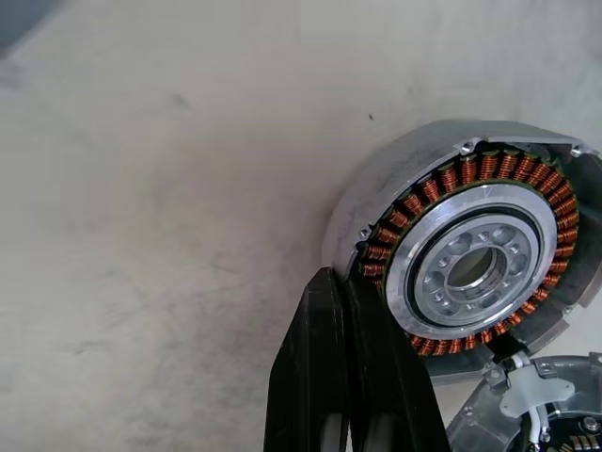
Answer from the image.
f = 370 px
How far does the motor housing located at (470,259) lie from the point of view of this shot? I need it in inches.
4.3 in
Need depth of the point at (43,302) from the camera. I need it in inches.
4.5 in
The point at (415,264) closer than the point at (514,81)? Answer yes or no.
yes
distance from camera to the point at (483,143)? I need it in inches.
3.7 in
